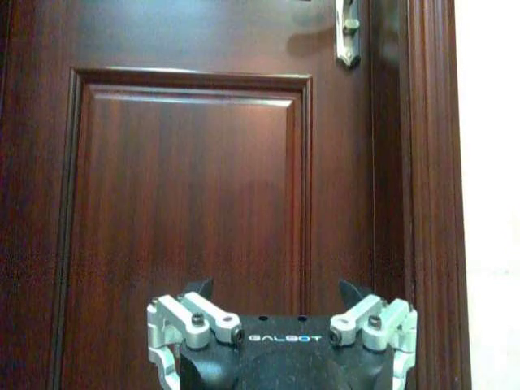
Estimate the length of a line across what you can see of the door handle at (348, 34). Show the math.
True size ≈ 4.2 cm
Endpoints: (335, 34), (358, 34)
Size in the image = 358 - 335 = 23 px
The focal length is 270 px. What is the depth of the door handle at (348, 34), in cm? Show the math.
Distance = focal length · true size / size in the image = 270 · 4.2 / 23 = 49.3 cm
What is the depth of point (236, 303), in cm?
45.7
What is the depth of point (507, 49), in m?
0.411
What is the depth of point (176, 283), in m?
0.454
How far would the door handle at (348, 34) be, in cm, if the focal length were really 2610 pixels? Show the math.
Distance = focal length · true size / size in the image = 2610 · 4.2 / 23 = 476.6 cm
